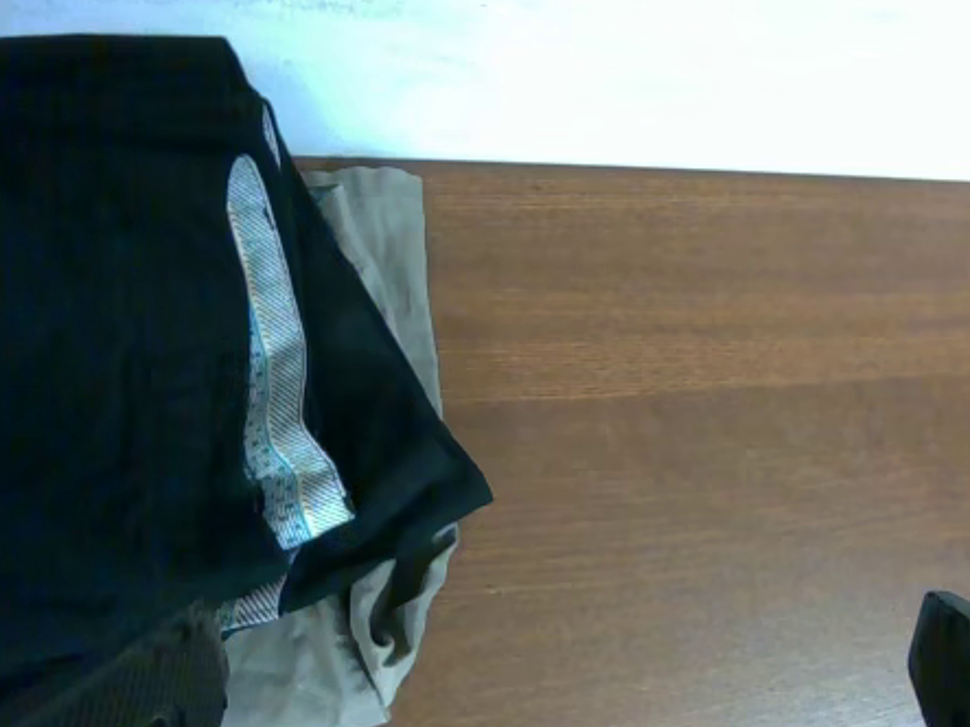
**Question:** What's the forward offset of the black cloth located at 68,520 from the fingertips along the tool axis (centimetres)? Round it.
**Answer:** Around 15 centimetres.

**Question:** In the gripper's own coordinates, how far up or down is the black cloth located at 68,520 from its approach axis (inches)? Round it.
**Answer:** Down 4 inches.

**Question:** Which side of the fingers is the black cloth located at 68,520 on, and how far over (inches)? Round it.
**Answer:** Left 8 inches.

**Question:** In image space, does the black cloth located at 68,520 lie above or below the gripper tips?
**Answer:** Above.

